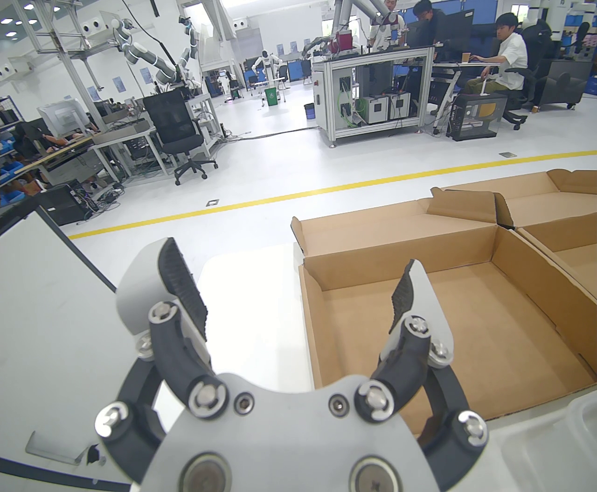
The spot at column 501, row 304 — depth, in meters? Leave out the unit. 0.30
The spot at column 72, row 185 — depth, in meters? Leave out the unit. 2.56
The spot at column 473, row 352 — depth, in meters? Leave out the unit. 0.26
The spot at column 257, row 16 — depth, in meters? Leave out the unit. 4.82
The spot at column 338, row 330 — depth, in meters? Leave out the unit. 0.32
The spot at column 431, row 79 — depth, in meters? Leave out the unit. 2.58
